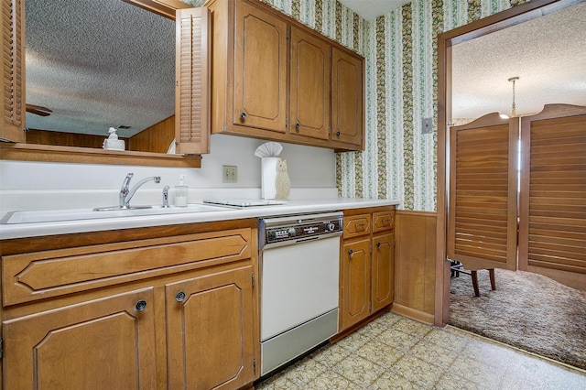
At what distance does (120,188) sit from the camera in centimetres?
152

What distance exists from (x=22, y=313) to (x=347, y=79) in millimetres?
2318

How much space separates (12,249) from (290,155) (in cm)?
176

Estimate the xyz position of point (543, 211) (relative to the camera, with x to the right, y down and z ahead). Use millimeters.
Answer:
(1501, 102, 1769)

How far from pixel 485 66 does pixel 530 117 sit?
216 centimetres

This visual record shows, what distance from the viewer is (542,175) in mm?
1768

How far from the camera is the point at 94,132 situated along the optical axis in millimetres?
1465

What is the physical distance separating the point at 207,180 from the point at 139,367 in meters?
1.06

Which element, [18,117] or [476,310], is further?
[476,310]

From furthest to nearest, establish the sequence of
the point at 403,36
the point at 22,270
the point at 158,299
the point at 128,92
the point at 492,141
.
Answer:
the point at 403,36
the point at 492,141
the point at 128,92
the point at 158,299
the point at 22,270

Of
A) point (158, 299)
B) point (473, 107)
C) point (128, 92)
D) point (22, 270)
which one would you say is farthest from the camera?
point (473, 107)

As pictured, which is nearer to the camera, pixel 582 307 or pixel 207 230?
pixel 207 230

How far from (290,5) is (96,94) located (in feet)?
4.45

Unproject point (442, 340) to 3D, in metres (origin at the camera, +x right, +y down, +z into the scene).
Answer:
(0.99, 0.95, 1.94)

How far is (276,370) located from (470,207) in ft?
5.39

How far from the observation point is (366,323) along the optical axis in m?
2.16

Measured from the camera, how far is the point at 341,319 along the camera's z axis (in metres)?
1.88

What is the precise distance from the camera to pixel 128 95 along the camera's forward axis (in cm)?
157

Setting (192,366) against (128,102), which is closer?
(192,366)

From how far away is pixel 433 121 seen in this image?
2160 millimetres

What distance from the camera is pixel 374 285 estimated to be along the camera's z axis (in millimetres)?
2137

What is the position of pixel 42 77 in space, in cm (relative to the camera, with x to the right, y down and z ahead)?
(-112, -53, 132)

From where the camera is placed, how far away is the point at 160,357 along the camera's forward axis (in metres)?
1.11
